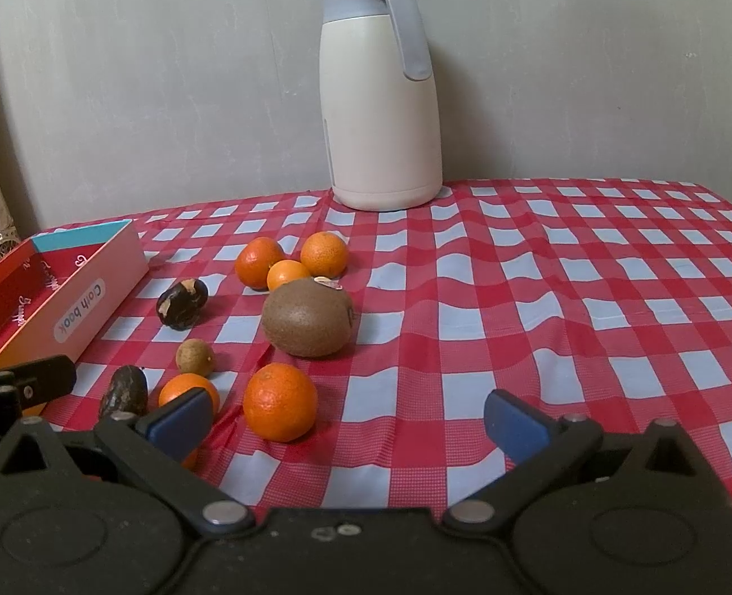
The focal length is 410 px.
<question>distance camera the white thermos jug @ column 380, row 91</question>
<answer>37.8 centimetres</answer>
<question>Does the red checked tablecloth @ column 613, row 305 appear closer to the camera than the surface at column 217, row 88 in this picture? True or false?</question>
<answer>True</answer>
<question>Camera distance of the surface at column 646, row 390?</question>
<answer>19.7 centimetres</answer>
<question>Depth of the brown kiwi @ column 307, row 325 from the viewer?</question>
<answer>24.0 centimetres</answer>
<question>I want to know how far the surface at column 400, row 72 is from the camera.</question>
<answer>36.9 centimetres</answer>
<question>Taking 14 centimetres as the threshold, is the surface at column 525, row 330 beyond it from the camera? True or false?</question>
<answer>True</answer>
